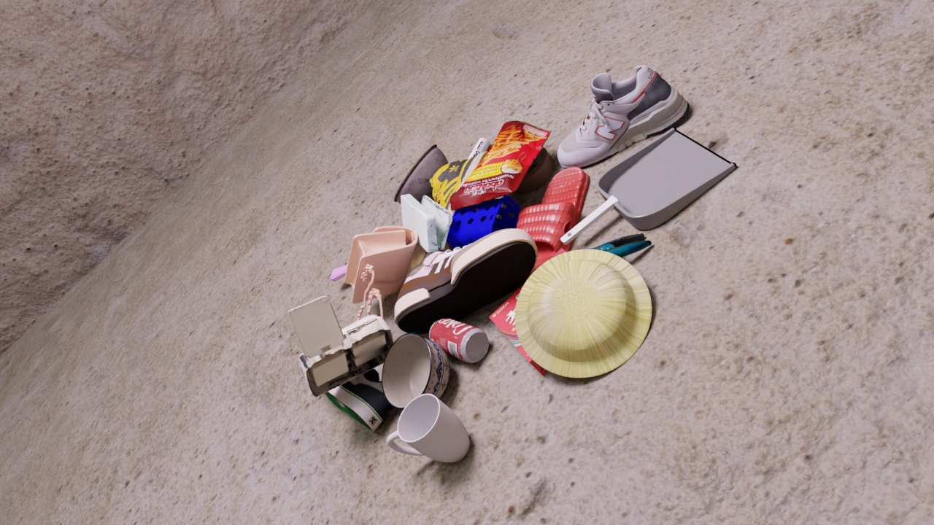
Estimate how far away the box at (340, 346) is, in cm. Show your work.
Opposite edges: (300, 367), (389, 328)
Actual size parallel to the image plane: about 14.7 cm
Apparent size = sqrt((389 - 300)^2 + (367 - 328)^2) = 97 px
Focal length: about 670 px
Depth = focal length * actual size / apparent size = 670 * 14.7 / 97 = 101.5 cm
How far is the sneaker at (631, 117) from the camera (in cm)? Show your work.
Opposite edges: (558, 160), (685, 99)
Actual size parallel to the image plane: about 23.7 cm
Apparent size = sqrt((685 - 558)^2 + (160 - 99)^2) = 141 px
Depth = focal length * actual size / apparent size = 670 * 23.7 / 141 = 112.6 cm
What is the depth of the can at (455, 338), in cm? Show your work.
Opposite edges: (429, 329), (488, 350)
Actual size parallel to the image plane: about 9.7 cm
Apparent size = sqrt((488 - 429)^2 + (350 - 329)^2) = 63 px
Depth = focal length * actual size / apparent size = 670 * 9.7 / 63 = 103.2 cm
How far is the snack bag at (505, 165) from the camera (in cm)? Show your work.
Opposite edges: (519, 121), (453, 210)
Actual size parallel to the image plane: about 19.6 cm
Apparent size = sqrt((519 - 453)^2 + (210 - 121)^2) = 111 px
Depth = focal length * actual size / apparent size = 670 * 19.6 / 111 = 118.3 cm
